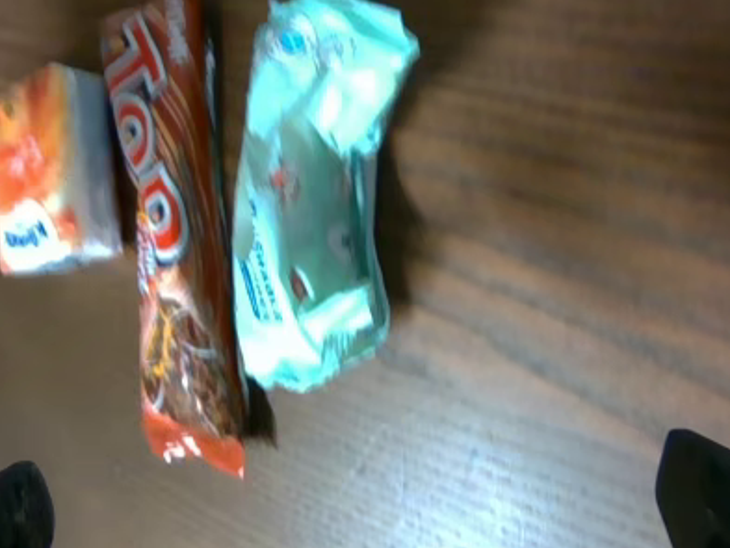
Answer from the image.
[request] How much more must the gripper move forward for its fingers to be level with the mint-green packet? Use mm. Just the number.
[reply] 91
